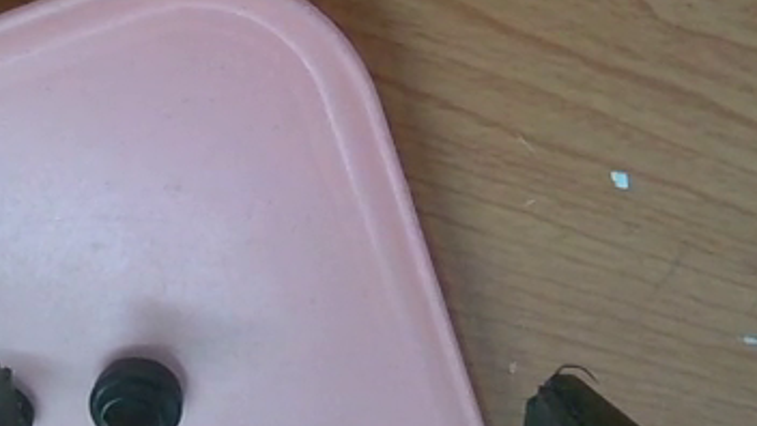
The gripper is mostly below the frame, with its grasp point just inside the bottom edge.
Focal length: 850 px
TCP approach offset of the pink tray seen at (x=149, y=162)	3 inches.
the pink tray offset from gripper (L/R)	Left: 1 inch.
